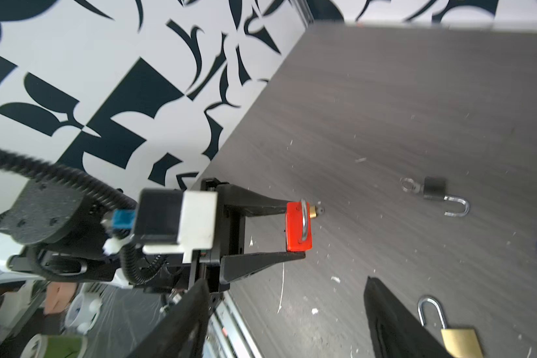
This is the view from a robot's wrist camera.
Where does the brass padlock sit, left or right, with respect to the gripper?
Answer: right
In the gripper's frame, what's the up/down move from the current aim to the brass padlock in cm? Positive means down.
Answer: +21.2
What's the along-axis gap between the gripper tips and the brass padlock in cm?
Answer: 8.1
